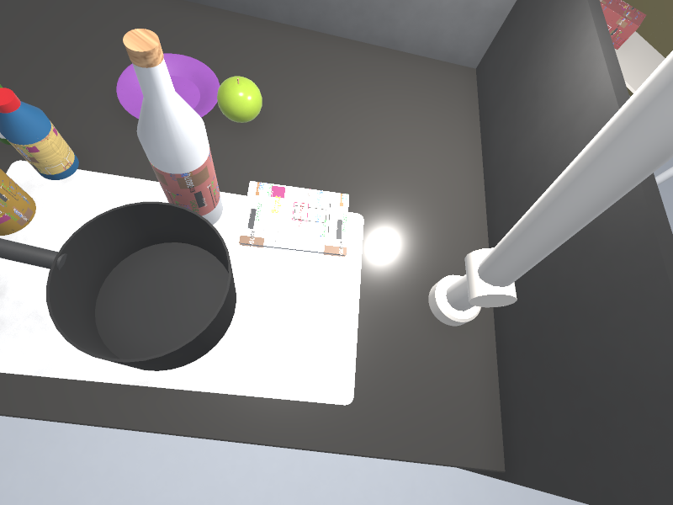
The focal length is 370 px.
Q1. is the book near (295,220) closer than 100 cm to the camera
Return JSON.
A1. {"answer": true}

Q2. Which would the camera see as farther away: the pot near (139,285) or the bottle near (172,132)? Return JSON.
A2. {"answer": "pot"}

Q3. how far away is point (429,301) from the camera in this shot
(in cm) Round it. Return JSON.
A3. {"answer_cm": 60}

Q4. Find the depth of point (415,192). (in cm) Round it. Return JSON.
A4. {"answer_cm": 69}

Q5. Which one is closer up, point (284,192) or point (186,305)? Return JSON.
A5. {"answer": "point (186,305)"}

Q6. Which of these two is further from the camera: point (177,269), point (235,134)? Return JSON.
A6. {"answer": "point (235,134)"}

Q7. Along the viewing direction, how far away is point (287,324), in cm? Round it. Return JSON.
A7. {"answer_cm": 55}

